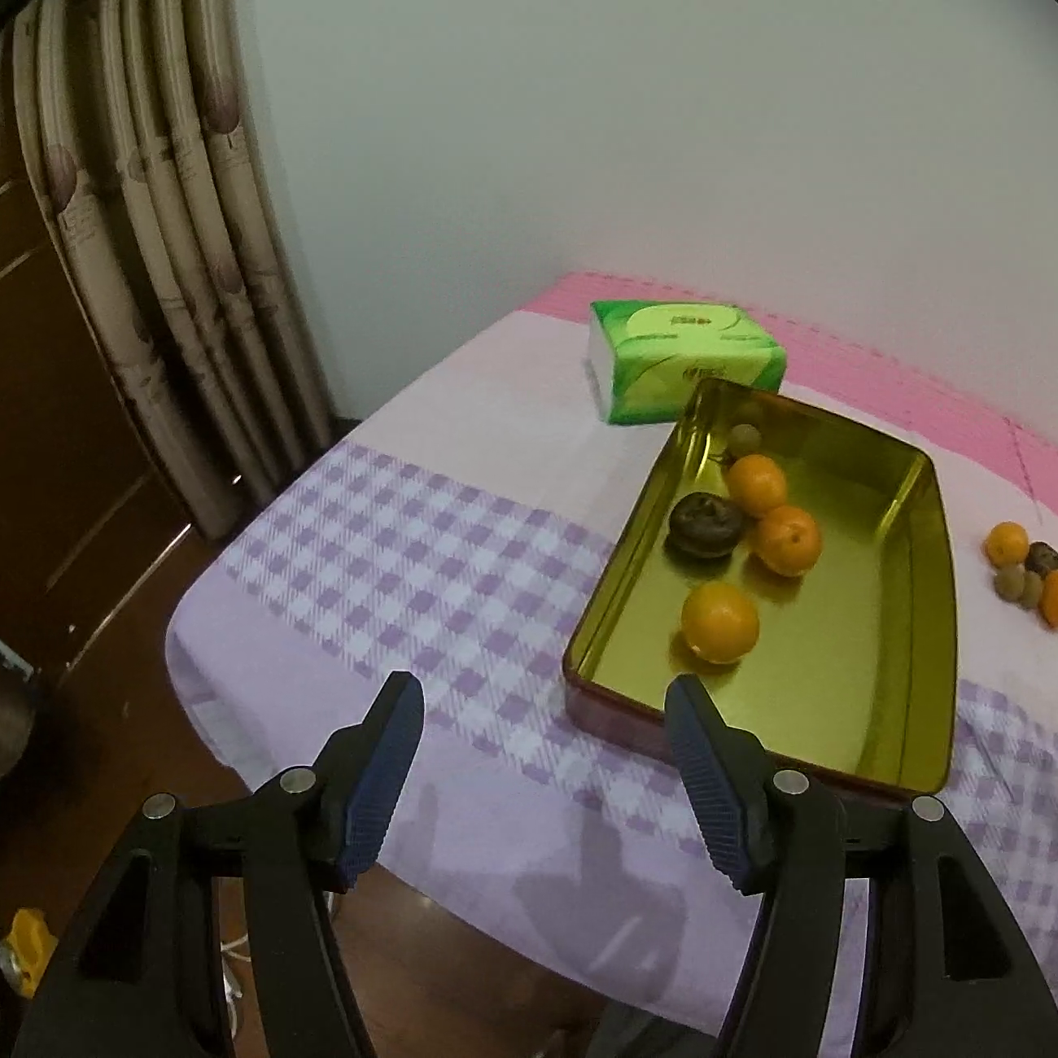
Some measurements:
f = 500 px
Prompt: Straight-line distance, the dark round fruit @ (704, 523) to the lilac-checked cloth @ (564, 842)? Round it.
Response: They're about 18 centimetres apart.

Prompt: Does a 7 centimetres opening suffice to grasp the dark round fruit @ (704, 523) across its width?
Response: Yes

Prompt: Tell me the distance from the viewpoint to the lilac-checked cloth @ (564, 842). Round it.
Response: That's 19 centimetres.

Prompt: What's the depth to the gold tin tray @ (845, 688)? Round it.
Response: About 22 centimetres from the camera.

